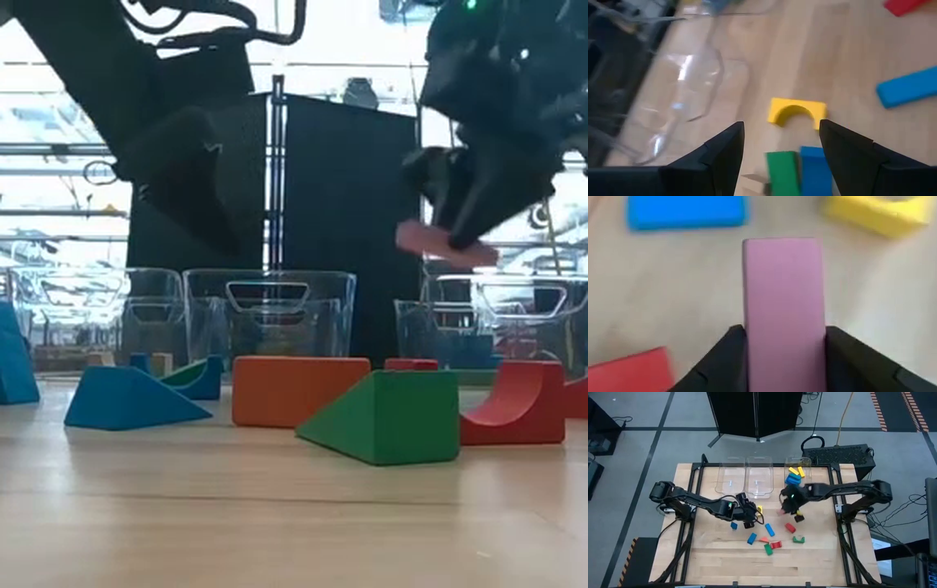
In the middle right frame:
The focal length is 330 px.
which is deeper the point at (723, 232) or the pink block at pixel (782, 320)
The point at (723, 232)
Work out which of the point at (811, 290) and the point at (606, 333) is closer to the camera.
The point at (811, 290)
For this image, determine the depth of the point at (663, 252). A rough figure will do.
21 cm
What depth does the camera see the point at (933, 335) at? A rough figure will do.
23 cm
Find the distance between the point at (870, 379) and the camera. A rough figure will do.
7 cm
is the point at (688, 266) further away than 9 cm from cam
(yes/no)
Yes
